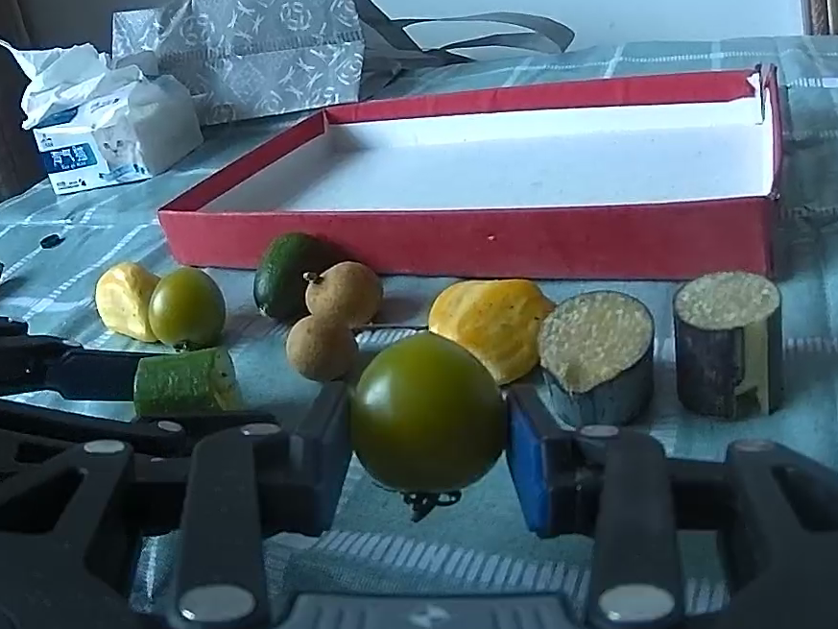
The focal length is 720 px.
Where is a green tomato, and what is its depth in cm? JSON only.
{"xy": [188, 312], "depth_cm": 29.6}
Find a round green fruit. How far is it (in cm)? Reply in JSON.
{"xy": [428, 412], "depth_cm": 12.3}
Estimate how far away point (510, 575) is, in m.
0.161
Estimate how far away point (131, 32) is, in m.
0.690
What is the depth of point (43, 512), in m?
0.073
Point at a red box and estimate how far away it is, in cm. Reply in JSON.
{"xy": [631, 179], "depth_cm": 37.0}
